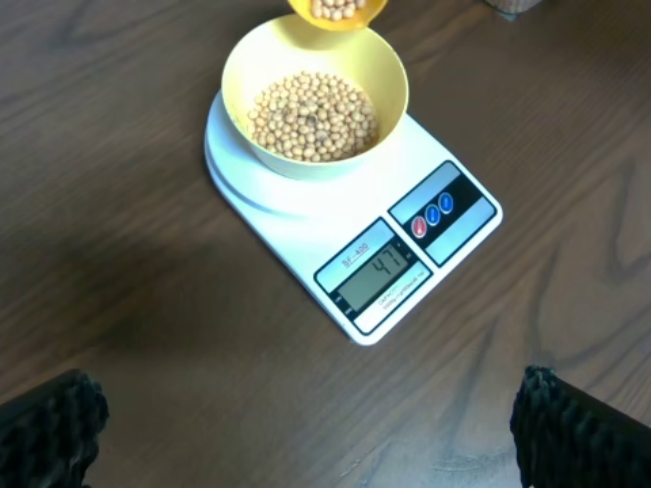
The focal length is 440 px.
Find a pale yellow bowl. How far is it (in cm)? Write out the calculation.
Location: (286, 48)
Edge pixels: (222, 83), (401, 116)
Apparent span = √((401 - 222)² + (116 - 83)²) = 182 px
Actual span ≈ 11.6 cm
Distance = focal length × actual span / apparent span = 440 × 11.6 / 182 = 28.0 cm
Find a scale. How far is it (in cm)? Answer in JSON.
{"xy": [370, 232], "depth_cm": 31.0}
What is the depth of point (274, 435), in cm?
28.1
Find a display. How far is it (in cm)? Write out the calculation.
Location: (373, 277)
Edge pixels: (347, 300), (399, 254)
Apparent span = √((399 - 347)² + (300 - 254)²) = 69 px
Actual span ≈ 4.9 cm
Distance = focal length × actual span / apparent span = 440 × 4.9 / 69 = 31.2 cm
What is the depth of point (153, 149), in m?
0.352
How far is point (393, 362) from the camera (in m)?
0.300
